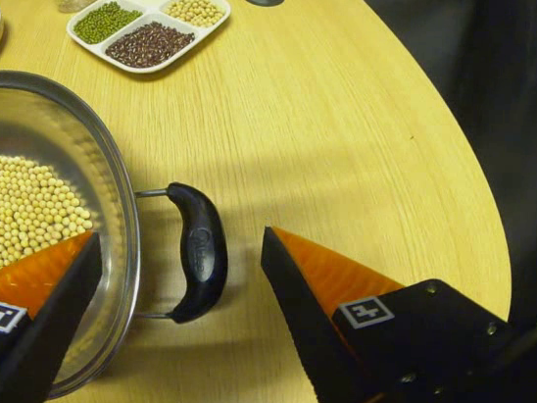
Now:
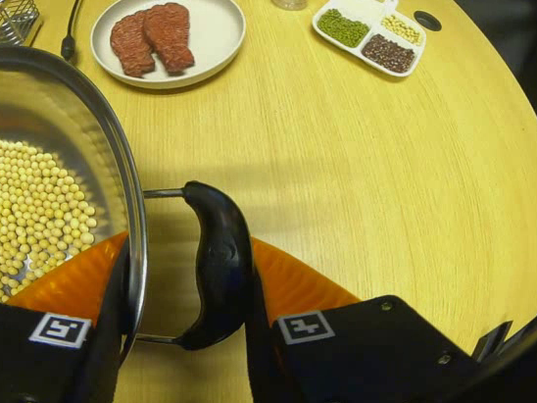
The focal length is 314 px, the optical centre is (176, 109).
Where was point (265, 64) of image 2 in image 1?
hidden
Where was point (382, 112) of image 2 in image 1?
hidden
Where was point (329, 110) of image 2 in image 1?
hidden
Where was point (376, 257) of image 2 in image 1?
hidden
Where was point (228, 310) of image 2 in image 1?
on the gripper
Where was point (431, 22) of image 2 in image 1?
out of view
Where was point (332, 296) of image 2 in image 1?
on the gripper
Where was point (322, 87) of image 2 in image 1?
hidden
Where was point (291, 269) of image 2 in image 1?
on the gripper
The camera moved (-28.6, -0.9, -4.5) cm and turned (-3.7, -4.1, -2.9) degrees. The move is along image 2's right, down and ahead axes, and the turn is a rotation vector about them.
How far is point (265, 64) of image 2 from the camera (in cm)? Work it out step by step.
In image 1: hidden, so can't triangulate
Depth ≈ 38.1 cm
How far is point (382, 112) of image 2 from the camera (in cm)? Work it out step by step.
In image 1: hidden, so can't triangulate
Depth ≈ 31.0 cm
